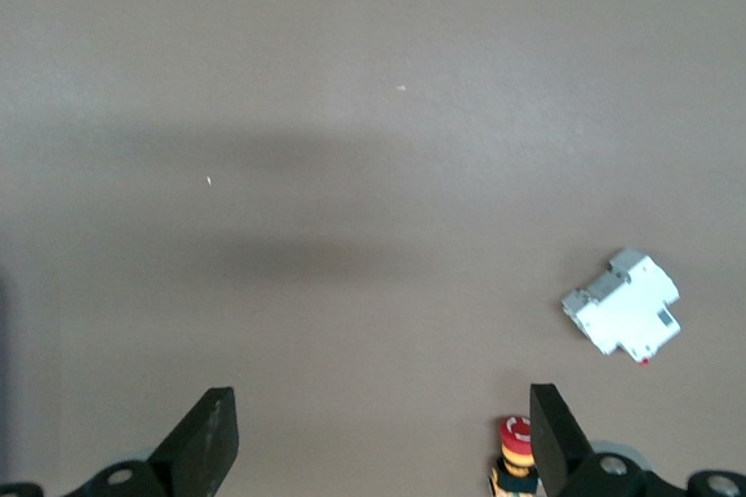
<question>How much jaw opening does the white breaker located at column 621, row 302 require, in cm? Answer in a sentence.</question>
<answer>A gripper closing on the white breaker located at column 621, row 302 needs an opening of about 7.8 centimeters.</answer>
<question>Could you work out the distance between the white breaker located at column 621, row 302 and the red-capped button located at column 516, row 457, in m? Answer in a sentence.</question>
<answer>The distance of the white breaker located at column 621, row 302 from the red-capped button located at column 516, row 457 is about 0.153 meters.</answer>
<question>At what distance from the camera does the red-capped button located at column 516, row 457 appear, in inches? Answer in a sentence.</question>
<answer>In this image, the depth of the red-capped button located at column 516, row 457 is roughly 16.0 inches.</answer>
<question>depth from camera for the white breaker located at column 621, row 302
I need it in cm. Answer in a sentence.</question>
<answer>The depth of the white breaker located at column 621, row 302 is 38.8 centimeters.</answer>
